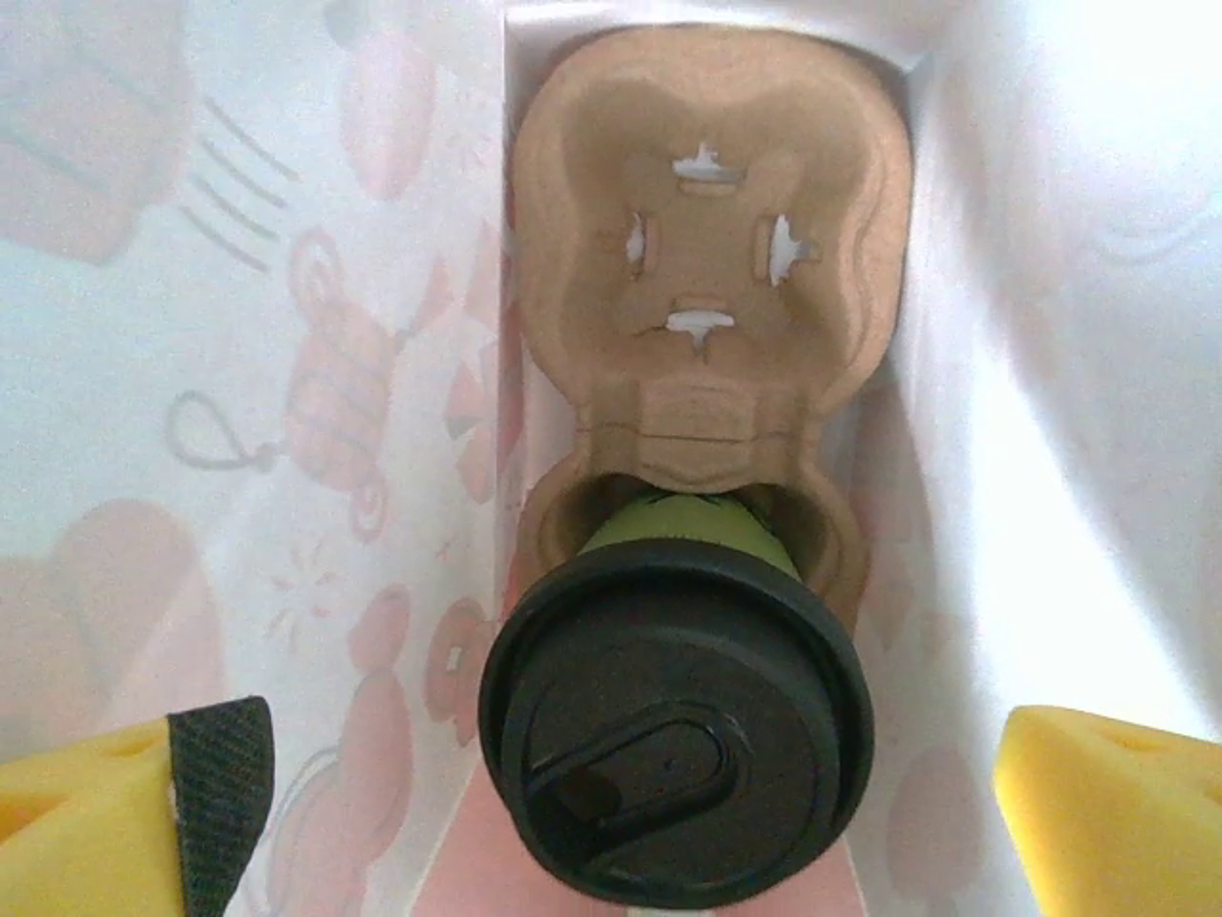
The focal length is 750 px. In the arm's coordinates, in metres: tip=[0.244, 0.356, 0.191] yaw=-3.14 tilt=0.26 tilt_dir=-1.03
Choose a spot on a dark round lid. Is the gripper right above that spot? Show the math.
Dark round lid: at (676, 717)
Where the gripper would land: (665, 562)
Offset right in the image ≈ 0.003 m
Offset up in the image ≈ -0.028 m
Image right, in the arm's axes = (cos(yaw), sin(yaw)) = (cos(-3.14), sin(-3.14)) = (-1.000, -0.002)
Image up, in the arm's axes = (-sin(yaw), cos(yaw)) = (0.002, -1.000)
Move = offset right · image right + offset up · image up = 0.003 · (-1.000, -0.002) + (-0.028) · (0.002, -1.000) = (-0.003, 0.028) m
Goal = tip + move = (0.244, 0.356) + (-0.003, 0.028) = (0.241, 0.384) m
Distance to move = √((-0.003)² + 0.028²) = 0.028 m
Lined up (within 0.02 m)? 0.028 ≥ 0.02, so no
